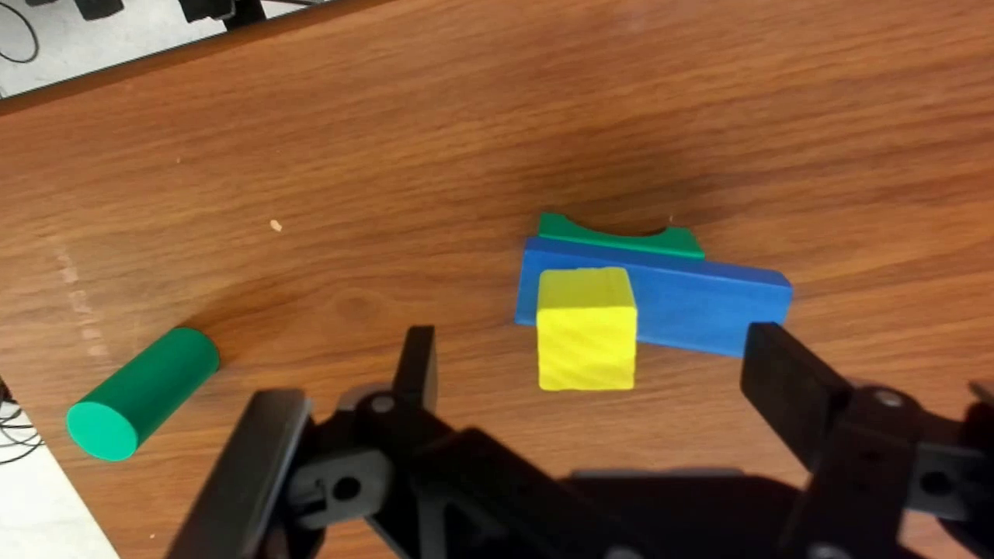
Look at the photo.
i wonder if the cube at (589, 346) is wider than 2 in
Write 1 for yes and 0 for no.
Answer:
0
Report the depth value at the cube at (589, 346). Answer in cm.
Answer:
16 cm
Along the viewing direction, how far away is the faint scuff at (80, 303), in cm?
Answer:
28 cm
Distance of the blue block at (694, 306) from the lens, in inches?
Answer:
7 in
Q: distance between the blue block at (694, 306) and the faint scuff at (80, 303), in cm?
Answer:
28 cm
